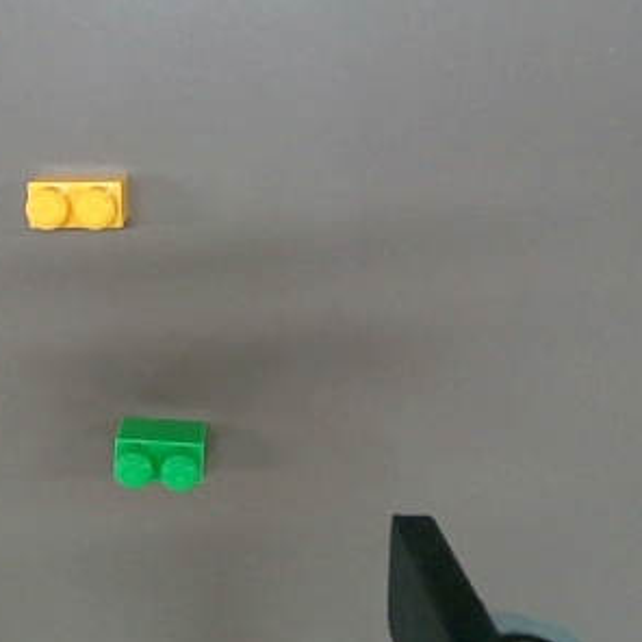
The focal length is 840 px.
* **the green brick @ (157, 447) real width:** 4.3 centimetres.
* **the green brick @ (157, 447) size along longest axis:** 6.2 centimetres.
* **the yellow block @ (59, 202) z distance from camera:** 54.8 centimetres.
